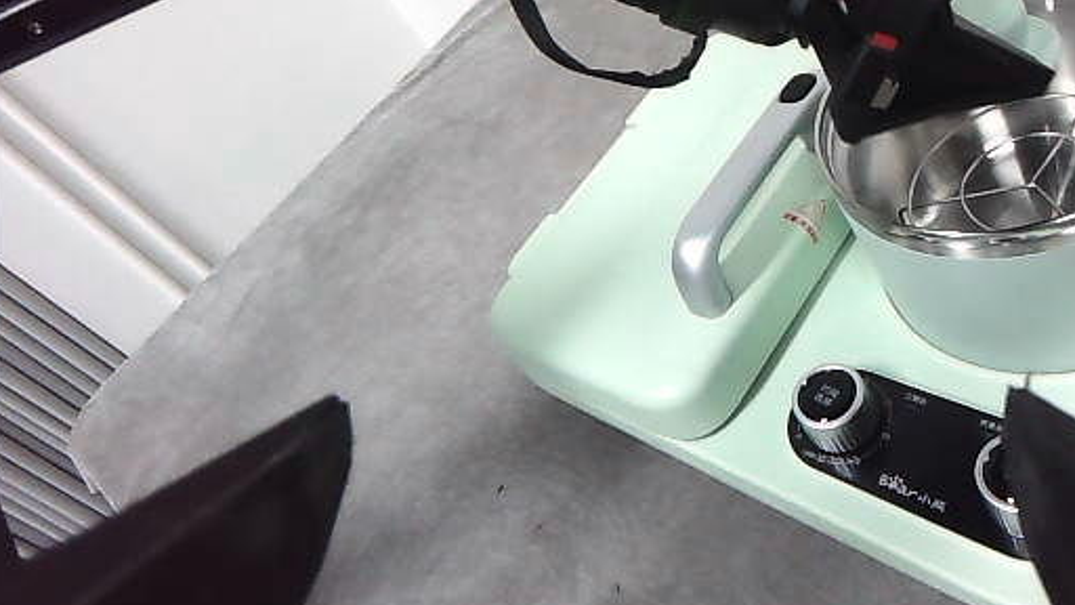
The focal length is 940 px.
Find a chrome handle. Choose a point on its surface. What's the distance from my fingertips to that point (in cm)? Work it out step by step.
Where the fingertips would meet: at (683, 424), depth ~ 12.3 cm
Chrome handle: at (788, 120), depth ~ 45.8 cm
Forward = object depth - fingertip depth = 45.8 - 12.3 = 33.5 cm
Right of the fingertips ~ 5.4 cm
Down from the fingertips ~ -6.7 cm
Total distance = sqrt(forward**2 + right**2 + down**2) = sqrt(33.5**2 + 5.4**2 + (-6.7)**2) = 34.6 cm
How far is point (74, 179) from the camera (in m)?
1.331
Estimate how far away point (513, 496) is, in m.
0.543
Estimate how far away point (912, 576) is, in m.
0.375
